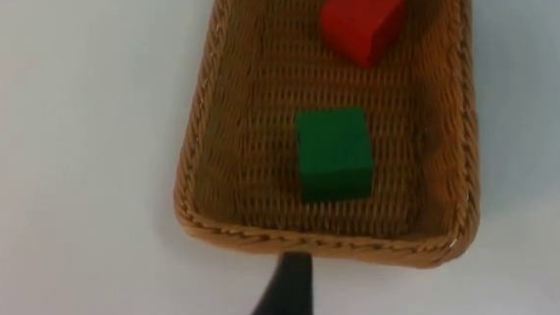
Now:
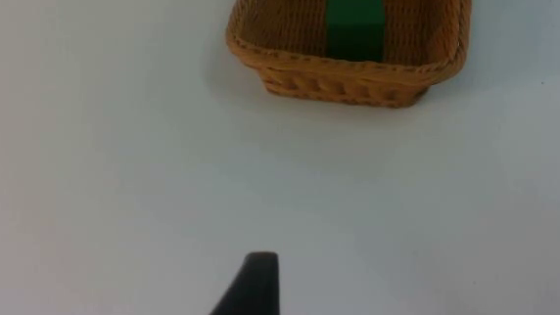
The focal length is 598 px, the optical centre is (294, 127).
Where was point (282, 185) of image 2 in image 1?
out of view
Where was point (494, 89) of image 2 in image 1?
[507, 212]
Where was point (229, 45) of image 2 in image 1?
[180, 221]
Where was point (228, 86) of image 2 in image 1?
[185, 234]
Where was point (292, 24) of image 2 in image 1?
[256, 137]
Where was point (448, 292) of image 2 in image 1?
out of view
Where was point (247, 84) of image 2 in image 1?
hidden
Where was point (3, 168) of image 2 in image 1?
out of view
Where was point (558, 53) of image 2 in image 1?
out of view
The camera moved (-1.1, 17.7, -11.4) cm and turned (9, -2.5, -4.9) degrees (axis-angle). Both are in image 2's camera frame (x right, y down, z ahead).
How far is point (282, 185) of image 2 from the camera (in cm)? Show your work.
Match in image 1: out of view, so can't triangulate
Estimated depth ≈ 47.2 cm
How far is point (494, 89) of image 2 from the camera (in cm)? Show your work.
Match in image 1: (507, 212)
Lens distortion: small
With the camera's turn undone = (507, 212) rotated by (-9, 2.5, 4.9) degrees = (533, 333)
Shift in y = 333 - 89 = 244 px
Pixels from centre = 333 - 127 = 206 px
Depth = (focal length * move down - pixels from centre * move ahead) / shift = (598 * 17.7 - 206 * (-11.4)) / 244 = (10584.6 - (-2348.4)) / 244 = 12933 / 244 = 53.0 cm
